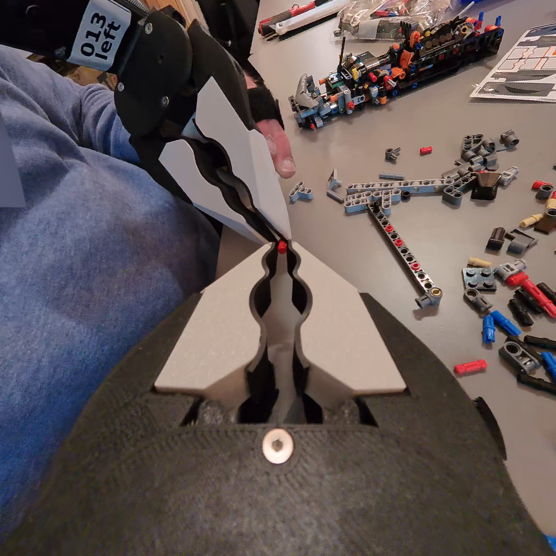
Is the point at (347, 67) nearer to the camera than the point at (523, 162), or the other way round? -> The point at (523, 162), by the look of it.
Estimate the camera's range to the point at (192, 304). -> 9.0 cm or so.
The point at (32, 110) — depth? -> Depth: 21.5 cm.
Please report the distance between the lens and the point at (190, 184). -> I'd say 16.5 cm.
